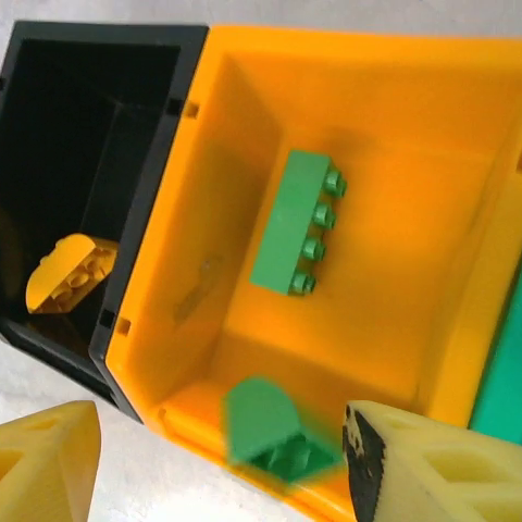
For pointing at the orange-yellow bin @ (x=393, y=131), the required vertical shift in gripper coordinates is up.
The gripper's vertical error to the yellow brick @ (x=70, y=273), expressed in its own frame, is 4 cm down.
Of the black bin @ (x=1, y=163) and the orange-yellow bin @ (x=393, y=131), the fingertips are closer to the orange-yellow bin.
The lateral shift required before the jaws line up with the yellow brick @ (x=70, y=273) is 9 cm left.
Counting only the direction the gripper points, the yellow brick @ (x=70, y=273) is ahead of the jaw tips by 15 cm.
